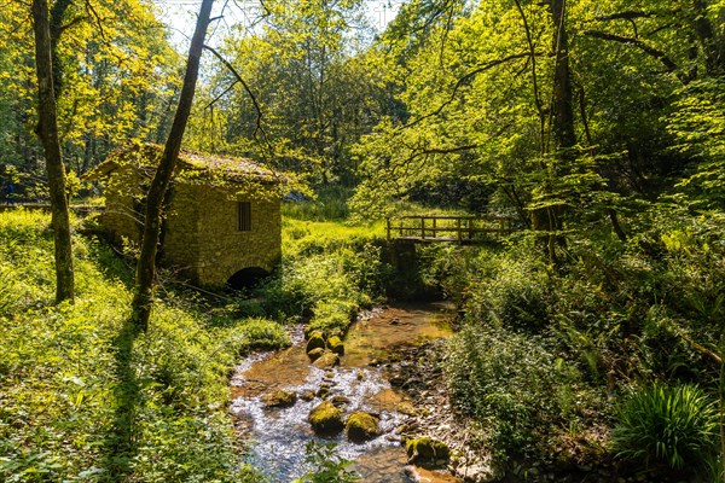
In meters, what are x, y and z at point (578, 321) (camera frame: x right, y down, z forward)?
(4.13, 1.54, 7.66)

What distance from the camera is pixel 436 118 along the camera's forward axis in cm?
1359

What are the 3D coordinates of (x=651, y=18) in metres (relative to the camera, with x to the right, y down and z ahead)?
(8.23, -6.34, 11.38)

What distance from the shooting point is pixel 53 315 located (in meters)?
6.34

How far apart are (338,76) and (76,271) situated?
2479cm

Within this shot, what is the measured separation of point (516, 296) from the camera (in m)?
9.12

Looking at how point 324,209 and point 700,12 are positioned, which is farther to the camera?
point 324,209

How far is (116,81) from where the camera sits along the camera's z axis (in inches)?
408

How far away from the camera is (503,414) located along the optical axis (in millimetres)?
6098

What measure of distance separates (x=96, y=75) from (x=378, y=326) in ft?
98.8

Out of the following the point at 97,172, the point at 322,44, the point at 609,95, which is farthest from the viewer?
the point at 97,172

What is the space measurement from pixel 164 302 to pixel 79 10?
7596 millimetres

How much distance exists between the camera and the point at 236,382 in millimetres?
9312

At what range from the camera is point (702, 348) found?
5.62m

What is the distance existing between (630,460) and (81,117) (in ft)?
41.5

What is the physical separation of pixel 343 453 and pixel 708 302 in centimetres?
631

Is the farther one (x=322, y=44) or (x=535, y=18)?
(x=535, y=18)

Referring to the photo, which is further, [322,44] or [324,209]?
[324,209]

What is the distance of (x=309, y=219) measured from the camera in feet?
83.5

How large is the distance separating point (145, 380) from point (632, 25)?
589 inches

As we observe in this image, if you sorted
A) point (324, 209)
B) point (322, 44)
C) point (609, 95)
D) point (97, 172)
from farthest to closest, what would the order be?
point (324, 209) > point (97, 172) > point (609, 95) > point (322, 44)

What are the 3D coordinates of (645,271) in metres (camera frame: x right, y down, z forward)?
(5.09, 0.53, 7.18)

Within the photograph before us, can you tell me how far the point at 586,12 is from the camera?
33.0 feet
